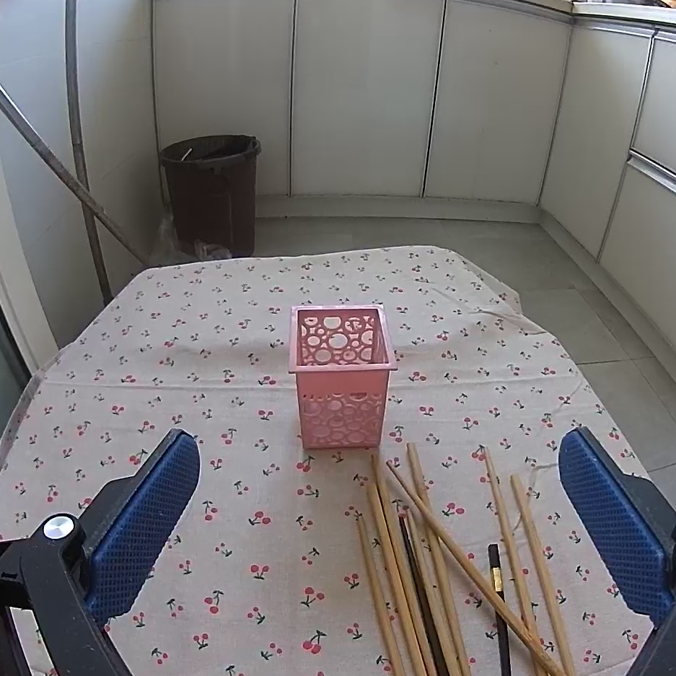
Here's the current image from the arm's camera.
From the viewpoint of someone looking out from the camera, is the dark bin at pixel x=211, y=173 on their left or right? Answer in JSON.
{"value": "left"}
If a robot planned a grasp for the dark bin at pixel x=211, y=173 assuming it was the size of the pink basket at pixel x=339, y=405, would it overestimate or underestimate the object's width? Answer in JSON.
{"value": "underestimate"}
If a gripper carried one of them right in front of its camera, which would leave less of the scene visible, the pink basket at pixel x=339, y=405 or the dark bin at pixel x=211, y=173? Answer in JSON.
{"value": "the dark bin"}
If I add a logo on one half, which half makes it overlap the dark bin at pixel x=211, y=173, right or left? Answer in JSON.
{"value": "left"}
